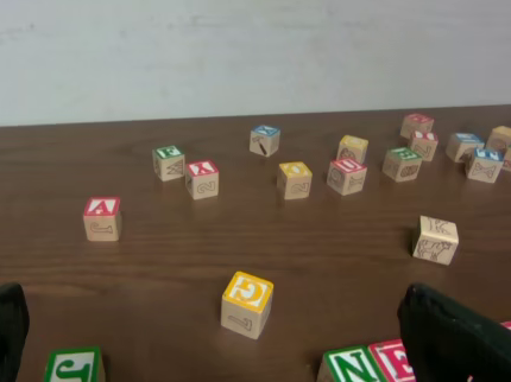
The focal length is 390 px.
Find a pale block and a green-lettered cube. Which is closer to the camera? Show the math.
Pale block: pixel (294, 174), depth ≈ 41.8 cm
Green-lettered cube: pixel (348, 365), depth ≈ 22.9 cm
Compare the depths: 22.9 < 41.8
Answer: green-lettered cube
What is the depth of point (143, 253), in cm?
35.4
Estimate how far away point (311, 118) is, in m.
0.633
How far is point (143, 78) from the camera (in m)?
0.586
